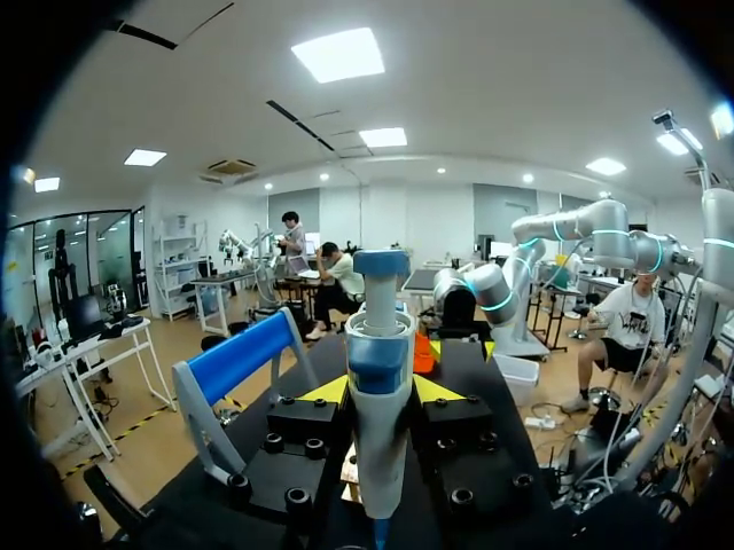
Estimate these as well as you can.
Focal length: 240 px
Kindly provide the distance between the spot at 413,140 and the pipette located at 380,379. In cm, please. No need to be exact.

369 centimetres

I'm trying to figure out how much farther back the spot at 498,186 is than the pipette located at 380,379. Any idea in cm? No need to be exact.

479 centimetres

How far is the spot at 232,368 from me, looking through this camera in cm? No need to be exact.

31 centimetres

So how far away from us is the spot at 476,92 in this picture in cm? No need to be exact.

161 centimetres

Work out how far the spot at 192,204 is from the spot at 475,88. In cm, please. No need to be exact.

514 centimetres

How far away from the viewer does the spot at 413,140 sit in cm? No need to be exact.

303 centimetres

